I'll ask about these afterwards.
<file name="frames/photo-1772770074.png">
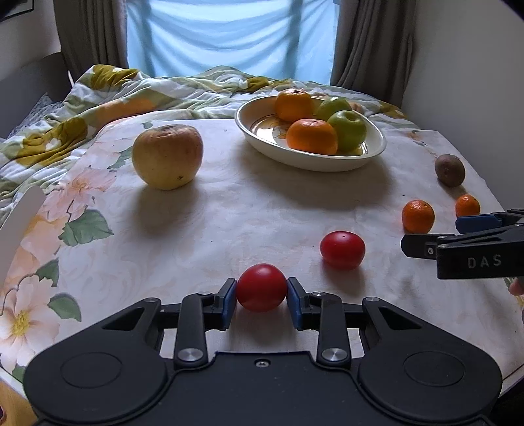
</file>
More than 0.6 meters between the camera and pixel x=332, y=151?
No
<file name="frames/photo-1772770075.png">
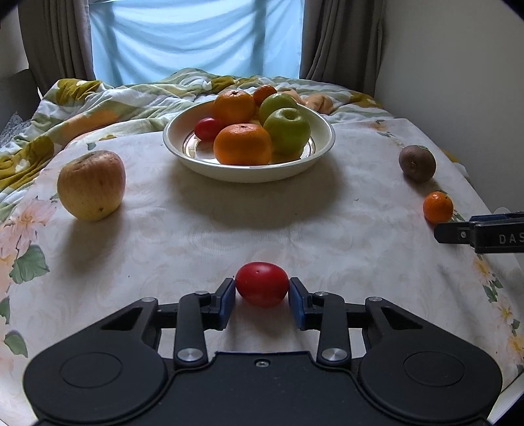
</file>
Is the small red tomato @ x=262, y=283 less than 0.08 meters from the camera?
No
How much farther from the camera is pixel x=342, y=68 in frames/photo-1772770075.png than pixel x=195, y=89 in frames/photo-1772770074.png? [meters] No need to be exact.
0.33 meters
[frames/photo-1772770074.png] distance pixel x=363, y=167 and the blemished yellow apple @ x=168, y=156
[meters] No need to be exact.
0.23 meters
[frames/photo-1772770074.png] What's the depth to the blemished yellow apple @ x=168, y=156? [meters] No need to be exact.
0.20 meters
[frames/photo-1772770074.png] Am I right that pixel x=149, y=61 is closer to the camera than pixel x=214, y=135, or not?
No
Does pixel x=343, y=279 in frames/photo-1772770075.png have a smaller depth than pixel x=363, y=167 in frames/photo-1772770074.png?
Yes
